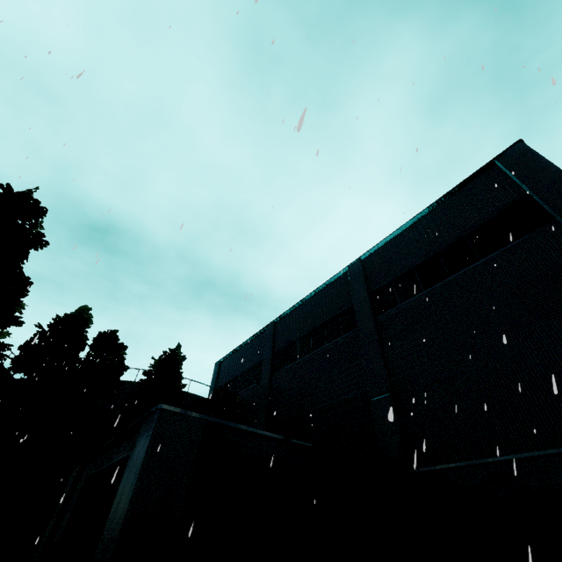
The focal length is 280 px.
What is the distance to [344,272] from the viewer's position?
16.5m

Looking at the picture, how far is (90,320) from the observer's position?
56.2ft

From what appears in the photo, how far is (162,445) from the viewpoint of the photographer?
16.6 ft

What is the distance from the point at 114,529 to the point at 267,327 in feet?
53.6

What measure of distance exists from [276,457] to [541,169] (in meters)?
12.6

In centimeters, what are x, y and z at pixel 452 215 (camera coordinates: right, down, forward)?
(743, -283, 1216)

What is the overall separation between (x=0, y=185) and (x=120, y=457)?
11.4m

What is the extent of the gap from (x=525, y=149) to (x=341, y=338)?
34.9 ft

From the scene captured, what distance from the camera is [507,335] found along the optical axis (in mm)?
8508

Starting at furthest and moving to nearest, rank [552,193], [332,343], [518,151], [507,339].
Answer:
1. [332,343]
2. [518,151]
3. [552,193]
4. [507,339]

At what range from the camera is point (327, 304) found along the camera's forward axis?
16500 mm

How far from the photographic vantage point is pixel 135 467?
195 inches

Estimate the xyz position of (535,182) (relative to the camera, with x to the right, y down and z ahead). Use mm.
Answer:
(8807, -3422, 9734)

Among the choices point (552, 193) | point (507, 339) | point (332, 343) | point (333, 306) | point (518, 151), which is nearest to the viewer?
point (507, 339)

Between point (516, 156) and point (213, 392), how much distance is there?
2366cm

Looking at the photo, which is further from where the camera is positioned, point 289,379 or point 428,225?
point 289,379

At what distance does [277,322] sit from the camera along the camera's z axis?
66.3 feet

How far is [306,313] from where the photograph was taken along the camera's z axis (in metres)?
17.7

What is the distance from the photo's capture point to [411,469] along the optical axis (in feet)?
29.3

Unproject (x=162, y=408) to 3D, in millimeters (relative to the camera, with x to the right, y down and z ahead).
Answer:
(-2276, 2444, 5375)

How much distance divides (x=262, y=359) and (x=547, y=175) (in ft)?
55.6

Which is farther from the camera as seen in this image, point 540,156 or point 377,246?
point 377,246
